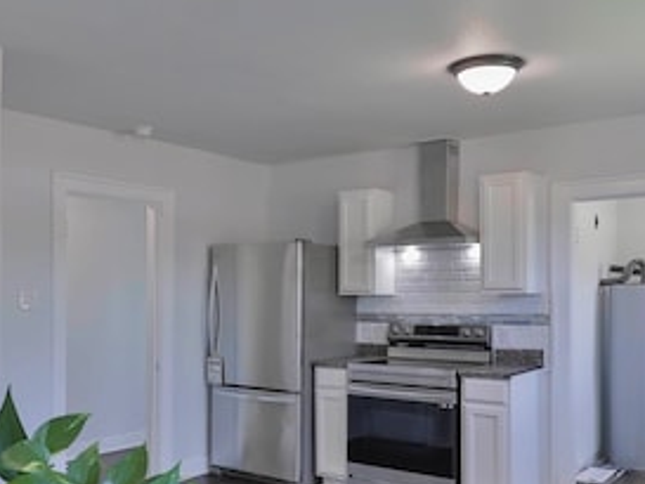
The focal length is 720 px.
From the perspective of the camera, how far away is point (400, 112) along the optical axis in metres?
4.16

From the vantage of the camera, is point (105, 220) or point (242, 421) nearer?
point (242, 421)

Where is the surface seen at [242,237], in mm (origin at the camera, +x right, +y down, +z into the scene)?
(-634, -28, 5513)

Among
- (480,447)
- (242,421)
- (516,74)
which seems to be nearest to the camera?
(516,74)

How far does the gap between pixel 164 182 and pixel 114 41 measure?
201 cm

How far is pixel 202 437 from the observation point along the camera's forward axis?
5.06 m

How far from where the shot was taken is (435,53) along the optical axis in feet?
10.3

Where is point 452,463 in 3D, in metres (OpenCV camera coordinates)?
(0.75, 1.30, 4.19)

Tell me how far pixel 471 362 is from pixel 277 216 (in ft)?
6.33

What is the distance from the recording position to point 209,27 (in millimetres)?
2755

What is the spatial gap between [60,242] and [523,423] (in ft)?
9.51

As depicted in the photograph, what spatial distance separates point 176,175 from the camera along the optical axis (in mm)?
4918

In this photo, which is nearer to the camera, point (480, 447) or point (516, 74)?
point (516, 74)

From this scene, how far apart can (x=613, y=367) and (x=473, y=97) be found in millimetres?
2685

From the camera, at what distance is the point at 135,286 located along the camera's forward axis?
6.26 m

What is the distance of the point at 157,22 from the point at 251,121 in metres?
1.62

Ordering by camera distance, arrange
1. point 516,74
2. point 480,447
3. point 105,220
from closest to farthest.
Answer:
point 516,74 < point 480,447 < point 105,220

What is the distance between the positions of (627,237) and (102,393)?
4.48m

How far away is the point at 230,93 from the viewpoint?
366 centimetres

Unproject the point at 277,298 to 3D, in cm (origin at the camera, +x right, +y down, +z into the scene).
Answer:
(-32, 39, 481)

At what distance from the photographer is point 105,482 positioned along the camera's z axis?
83 centimetres

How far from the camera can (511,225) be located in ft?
14.9

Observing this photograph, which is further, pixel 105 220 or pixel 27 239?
pixel 105 220
